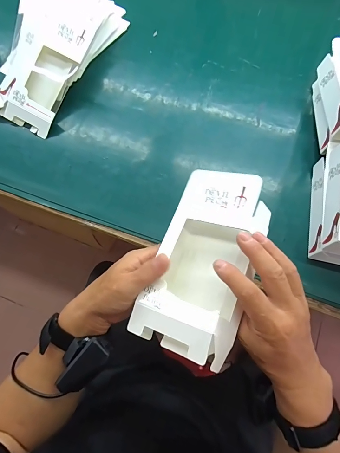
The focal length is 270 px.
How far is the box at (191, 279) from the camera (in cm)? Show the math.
Endpoints: (253, 174), (175, 353)
Real size ≈ 24.2 cm
Apparent size = sqrt((253 - 175)^2 + (353 - 174)^2) = 195 px
Distance from the camera = focal length * real size / apparent size = 270 * 24.2 / 195 = 33.5 cm
